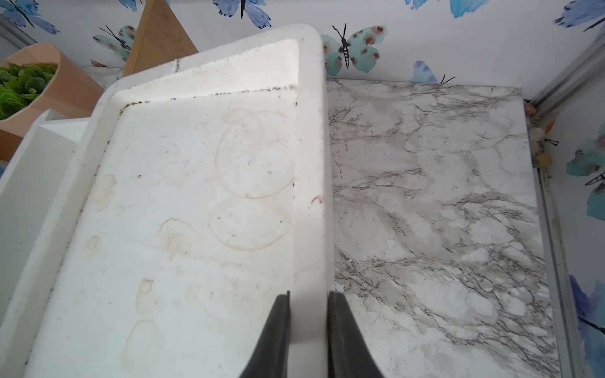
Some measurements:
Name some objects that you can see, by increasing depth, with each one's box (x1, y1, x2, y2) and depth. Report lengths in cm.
1. brown wooden board: [123, 0, 198, 77], 24.3 cm
2. pink plant pot: [0, 43, 104, 138], 28.2 cm

